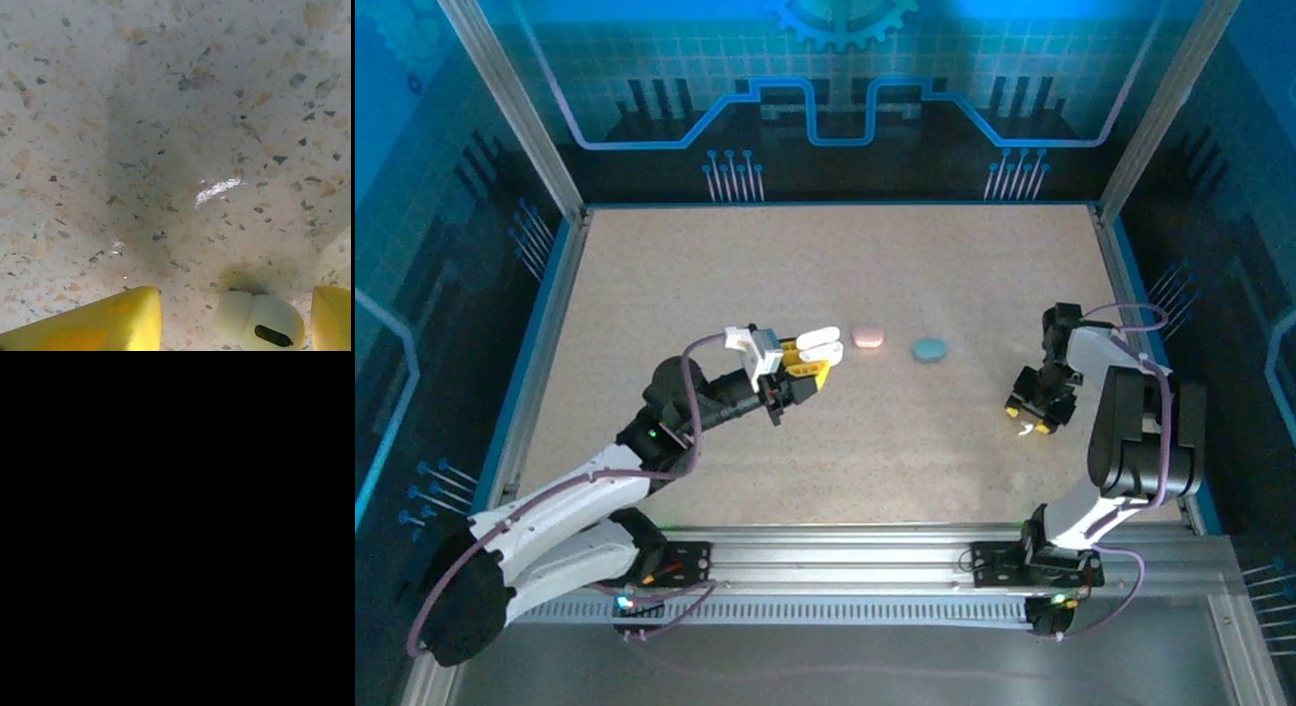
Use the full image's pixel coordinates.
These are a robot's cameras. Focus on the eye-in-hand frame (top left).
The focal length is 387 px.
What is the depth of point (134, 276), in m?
0.097
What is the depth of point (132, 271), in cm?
9.6
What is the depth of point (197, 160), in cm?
7.9
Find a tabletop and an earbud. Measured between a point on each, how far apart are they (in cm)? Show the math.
Tabletop: at (210, 71), depth ≈ 7.0 cm
Earbud: at (258, 328), depth ≈ 8.9 cm
Difference across the image ≈ 5.6 cm
Depth difference = 8.9 - 7.0 = 1.9 cm
Distance = √(difference across the image² + depth difference²) = √(5.6² + 1.9²) = 5.9 cm
